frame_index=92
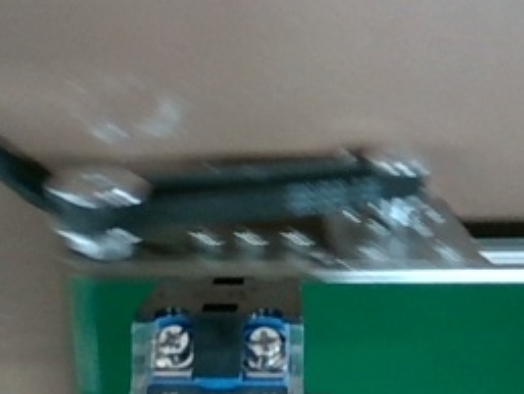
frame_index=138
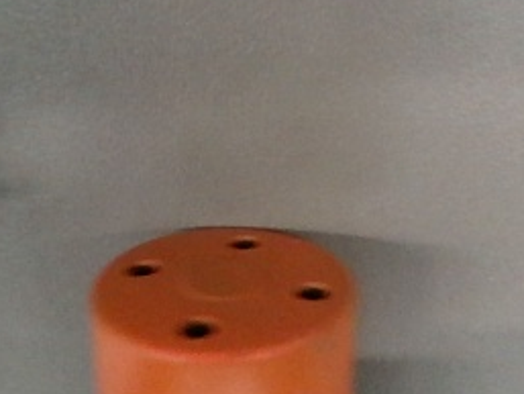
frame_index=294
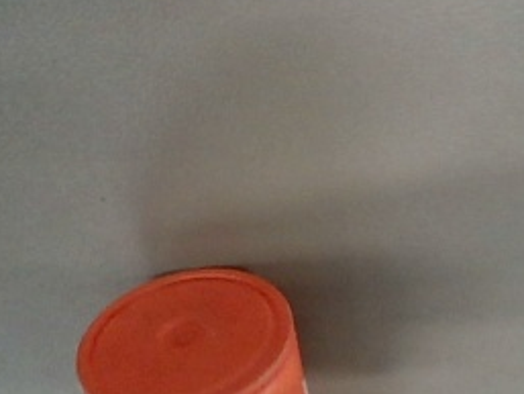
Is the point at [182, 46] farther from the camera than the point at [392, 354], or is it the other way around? The point at [392, 354]
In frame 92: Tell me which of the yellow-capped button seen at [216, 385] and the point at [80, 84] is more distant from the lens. The point at [80, 84]
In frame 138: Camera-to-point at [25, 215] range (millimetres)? 158mm
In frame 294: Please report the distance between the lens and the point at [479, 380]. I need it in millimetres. 199mm
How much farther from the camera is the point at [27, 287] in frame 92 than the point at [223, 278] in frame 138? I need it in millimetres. 186mm
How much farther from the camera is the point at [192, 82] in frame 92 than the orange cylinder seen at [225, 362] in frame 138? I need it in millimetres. 179mm
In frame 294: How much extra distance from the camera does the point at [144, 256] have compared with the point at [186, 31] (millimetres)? 29mm
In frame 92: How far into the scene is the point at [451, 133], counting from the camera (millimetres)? 307mm
